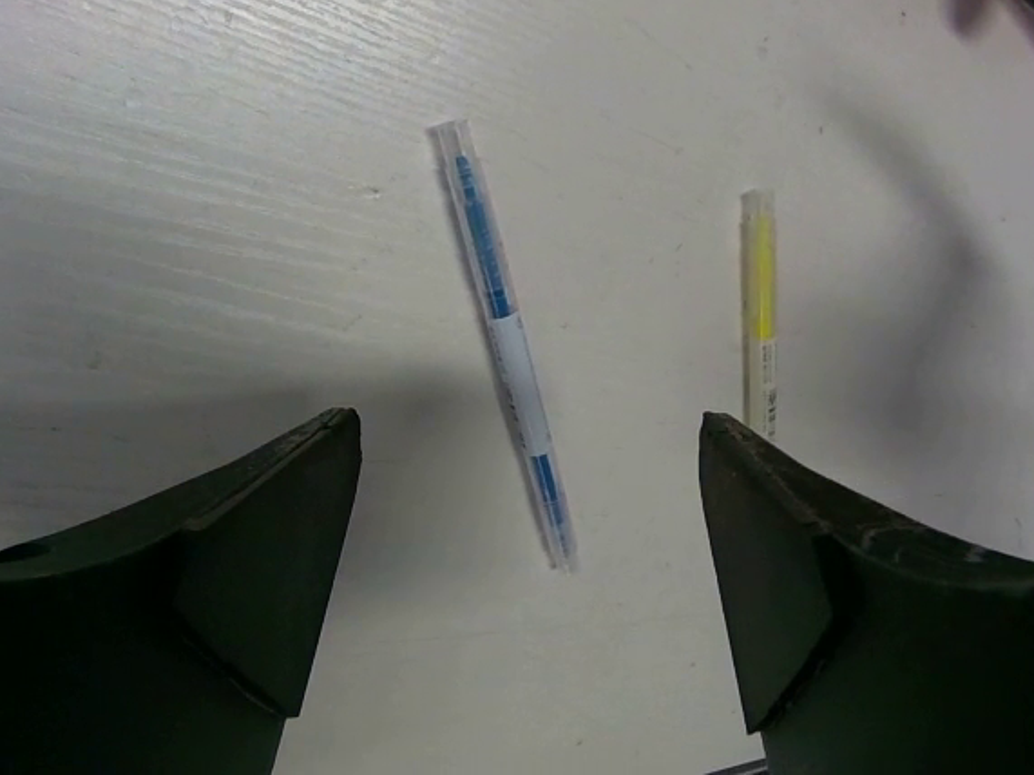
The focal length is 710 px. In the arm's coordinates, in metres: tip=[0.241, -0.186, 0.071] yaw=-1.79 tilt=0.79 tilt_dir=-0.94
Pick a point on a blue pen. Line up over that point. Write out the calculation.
Blue pen: at (453, 142)
Going straight down, the gripper lands at: (416, 352)
Gap right in the picture ~ 0.012 m
Gap up in the picture ~ 0.056 m
Picture right, in the arm's axes = (cos(yaw), sin(yaw)) = (cos(-1.79), sin(-1.79)) = (-0.217, -0.976)
Picture up, in the arm's axes = (-sin(yaw), cos(yaw)) = (0.976, -0.217)
Move = gap right * picture right + gap up * picture up = 0.012 * (-0.217, -0.976) + 0.056 * (0.976, -0.217) = (0.052, -0.024) m
New position = tip + move = (0.241, -0.186) + (0.052, -0.024) = (0.293, -0.210) m
Length of the move = sqrt(0.052**2 + (-0.024)**2) = 0.057 m
Lined up already (within 0.02 m)? 0.057 >= 0.02, so no
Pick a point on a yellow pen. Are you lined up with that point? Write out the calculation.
Yellow pen: at (759, 287)
Going straight down, the gripper lands at: (416, 352)
Gap right in the picture ~ 0.126 m
Gap up in the picture ~ 0.004 m
Picture right, in the arm's axes = (cos(yaw), sin(yaw)) = (cos(-1.79), sin(-1.79)) = (-0.217, -0.976)
Picture up, in the arm's axes = (-sin(yaw), cos(yaw)) = (0.976, -0.217)
Move = gap right * picture right + gap up * picture up = 0.126 * (-0.217, -0.976) + 0.004 * (0.976, -0.217) = (-0.023, -0.124) m
New position = tip + move = (0.241, -0.186) + (-0.023, -0.124) = (0.218, -0.310) m
Length of the move = sqrt((-0.023)**2 + (-0.124)**2) = 0.126 m
Lined up (within 0.02 m)? 0.126 >= 0.02, so no
